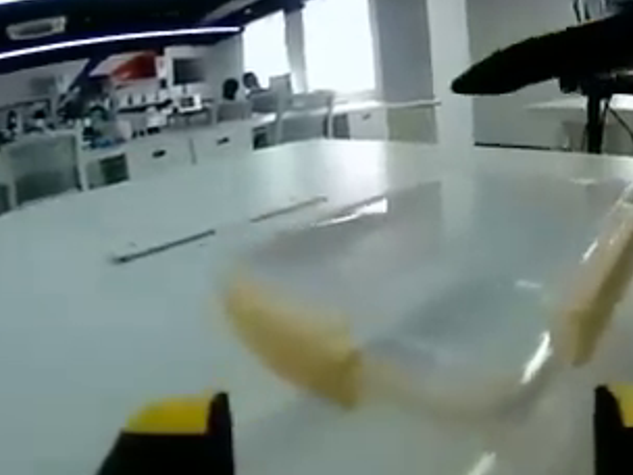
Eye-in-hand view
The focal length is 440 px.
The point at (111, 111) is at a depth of 562 centimetres.
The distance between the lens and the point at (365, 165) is 80 centimetres.
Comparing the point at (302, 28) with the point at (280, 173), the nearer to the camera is the point at (280, 173).
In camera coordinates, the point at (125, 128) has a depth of 312 centimetres.
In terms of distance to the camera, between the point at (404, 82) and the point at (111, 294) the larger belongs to the point at (404, 82).
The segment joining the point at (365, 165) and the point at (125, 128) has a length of 290 centimetres.
